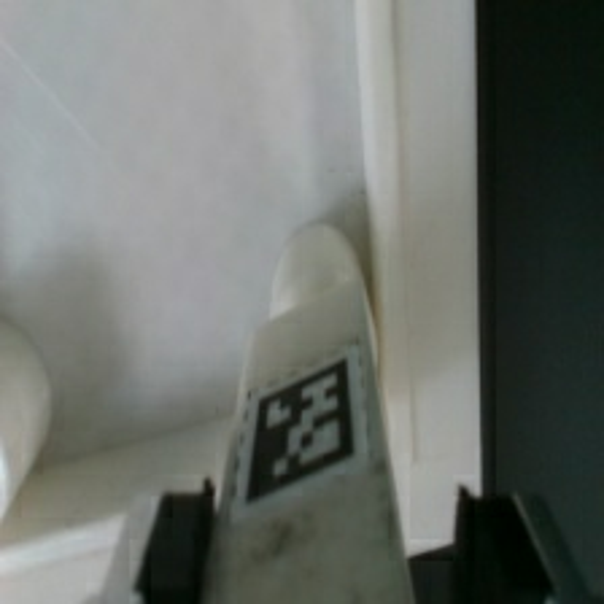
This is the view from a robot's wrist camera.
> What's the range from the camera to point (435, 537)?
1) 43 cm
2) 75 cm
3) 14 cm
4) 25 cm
3)
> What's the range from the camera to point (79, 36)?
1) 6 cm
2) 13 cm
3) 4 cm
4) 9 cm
2)
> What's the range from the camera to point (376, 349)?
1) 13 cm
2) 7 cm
1)
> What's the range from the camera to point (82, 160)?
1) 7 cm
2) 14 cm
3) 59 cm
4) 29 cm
2)
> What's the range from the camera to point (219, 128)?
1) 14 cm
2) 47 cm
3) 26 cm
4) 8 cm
1)
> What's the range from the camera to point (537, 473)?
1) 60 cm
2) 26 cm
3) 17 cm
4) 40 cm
3)
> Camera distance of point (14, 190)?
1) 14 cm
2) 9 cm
1)
